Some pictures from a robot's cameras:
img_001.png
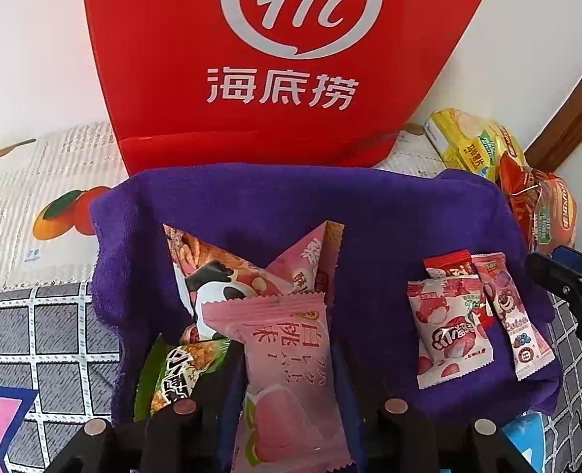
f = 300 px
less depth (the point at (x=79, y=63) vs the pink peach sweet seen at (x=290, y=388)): the pink peach sweet seen at (x=290, y=388)
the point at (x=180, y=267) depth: 5.2 inches
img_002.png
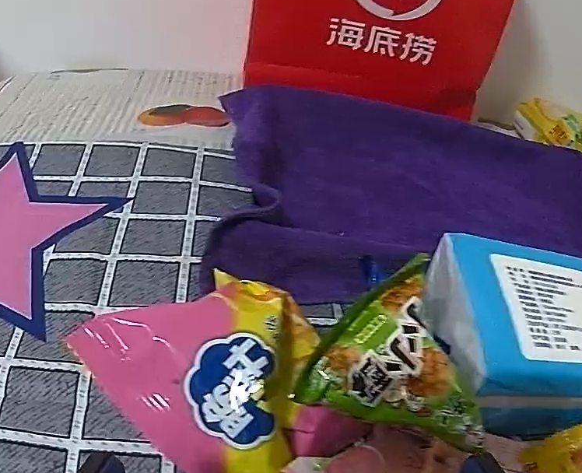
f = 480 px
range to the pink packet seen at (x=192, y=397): 5.9 inches
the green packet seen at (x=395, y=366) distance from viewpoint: 6.3 inches
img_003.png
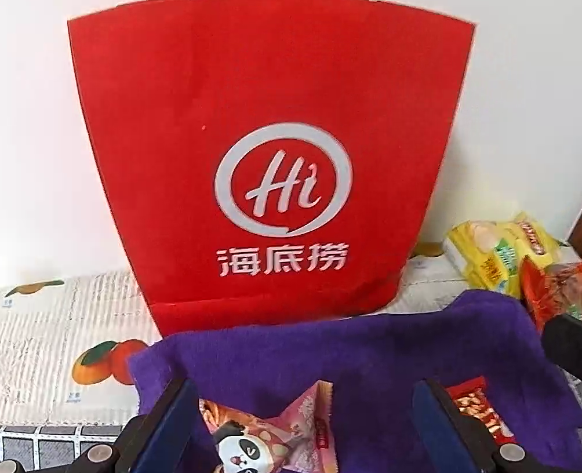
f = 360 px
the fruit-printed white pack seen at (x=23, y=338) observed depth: 11.4 inches
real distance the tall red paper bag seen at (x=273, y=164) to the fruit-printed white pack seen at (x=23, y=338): 12.5 inches
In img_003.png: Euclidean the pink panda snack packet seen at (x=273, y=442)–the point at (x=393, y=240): 6.7 inches
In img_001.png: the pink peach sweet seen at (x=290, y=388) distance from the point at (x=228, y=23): 6.9 inches
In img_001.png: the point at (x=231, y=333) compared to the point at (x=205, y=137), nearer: the point at (x=231, y=333)
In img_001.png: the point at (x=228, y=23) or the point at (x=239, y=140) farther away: the point at (x=239, y=140)
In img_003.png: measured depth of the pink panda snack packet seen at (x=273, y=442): 7.1 inches
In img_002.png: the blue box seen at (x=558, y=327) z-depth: 7.8 inches
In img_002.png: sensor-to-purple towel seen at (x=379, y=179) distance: 14.5 inches
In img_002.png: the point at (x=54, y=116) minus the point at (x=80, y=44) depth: -3.3 inches
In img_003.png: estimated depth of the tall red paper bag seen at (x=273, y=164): 8.2 inches
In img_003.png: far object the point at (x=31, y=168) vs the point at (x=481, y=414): the point at (x=31, y=168)
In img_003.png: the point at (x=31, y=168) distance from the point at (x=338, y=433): 14.5 inches
